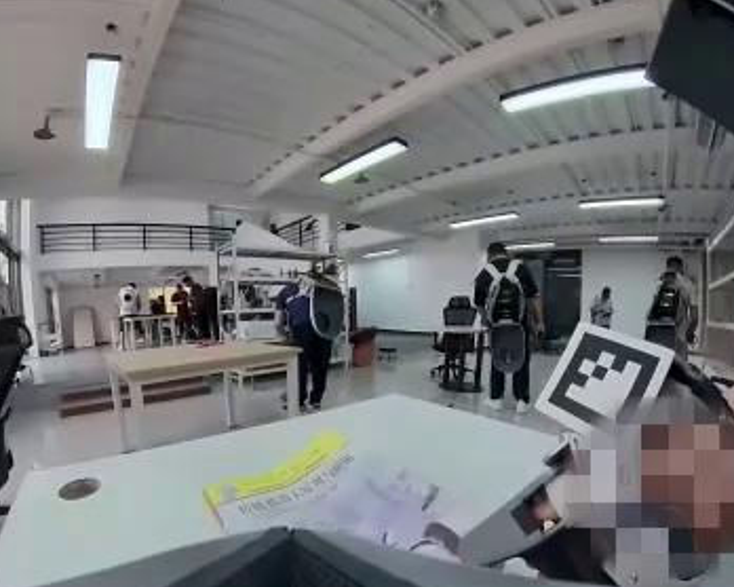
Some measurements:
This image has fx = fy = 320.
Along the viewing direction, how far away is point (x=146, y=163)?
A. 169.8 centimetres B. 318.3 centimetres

B

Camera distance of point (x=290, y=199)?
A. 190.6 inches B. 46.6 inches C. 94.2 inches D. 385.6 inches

A

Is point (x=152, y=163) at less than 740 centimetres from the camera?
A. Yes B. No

A

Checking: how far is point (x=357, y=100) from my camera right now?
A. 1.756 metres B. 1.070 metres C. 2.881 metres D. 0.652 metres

C

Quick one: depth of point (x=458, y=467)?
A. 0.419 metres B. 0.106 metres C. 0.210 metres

A

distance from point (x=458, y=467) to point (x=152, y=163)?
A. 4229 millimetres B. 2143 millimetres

A

